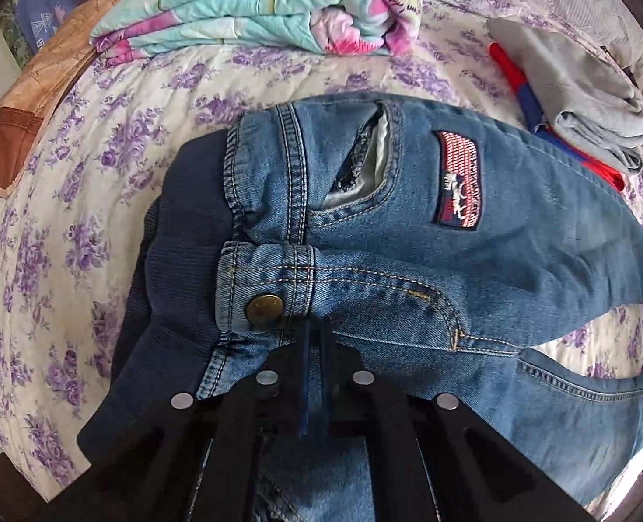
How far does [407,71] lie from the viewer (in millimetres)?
191

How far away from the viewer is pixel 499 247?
5.08 inches

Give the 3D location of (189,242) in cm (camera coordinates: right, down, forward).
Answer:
(-5.9, -0.8, 11.0)

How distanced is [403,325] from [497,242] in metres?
0.076

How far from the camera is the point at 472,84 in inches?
8.22

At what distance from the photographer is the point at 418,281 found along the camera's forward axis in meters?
0.114

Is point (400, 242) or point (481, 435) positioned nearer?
point (481, 435)

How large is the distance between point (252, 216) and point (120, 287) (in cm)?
10.7

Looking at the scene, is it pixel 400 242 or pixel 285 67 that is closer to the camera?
pixel 400 242

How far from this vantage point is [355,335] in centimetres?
11.5

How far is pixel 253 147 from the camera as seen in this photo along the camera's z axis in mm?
116

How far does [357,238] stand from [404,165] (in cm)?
4.2

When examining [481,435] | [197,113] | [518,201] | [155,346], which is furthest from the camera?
[197,113]

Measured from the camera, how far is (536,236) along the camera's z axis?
13.1 cm

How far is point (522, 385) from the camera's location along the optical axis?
116 millimetres

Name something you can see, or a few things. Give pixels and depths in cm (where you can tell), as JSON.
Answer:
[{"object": "brass button", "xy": [263, 308], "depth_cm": 10.7}, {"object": "dark blue ribbed garment", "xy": [174, 252], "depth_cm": 10.9}, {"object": "brown pillow", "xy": [22, 121]}, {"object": "flowered bedspread", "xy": [52, 234]}]

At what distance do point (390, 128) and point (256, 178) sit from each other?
6.9 centimetres

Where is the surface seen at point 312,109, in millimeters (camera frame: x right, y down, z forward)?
(-4, -77, 122)
